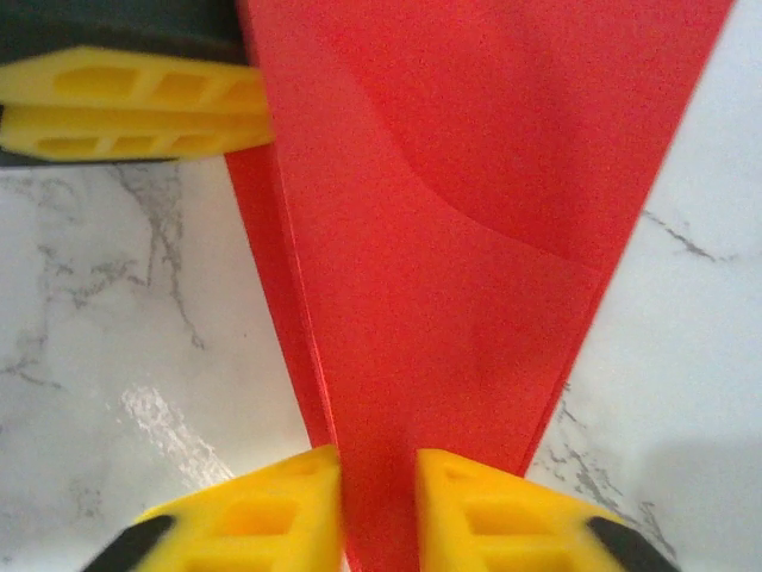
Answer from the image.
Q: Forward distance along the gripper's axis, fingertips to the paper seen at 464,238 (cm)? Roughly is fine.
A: 3
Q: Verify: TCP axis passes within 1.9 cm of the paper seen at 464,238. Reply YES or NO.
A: NO
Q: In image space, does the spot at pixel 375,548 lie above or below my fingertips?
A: below
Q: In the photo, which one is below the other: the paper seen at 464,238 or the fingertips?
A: the fingertips
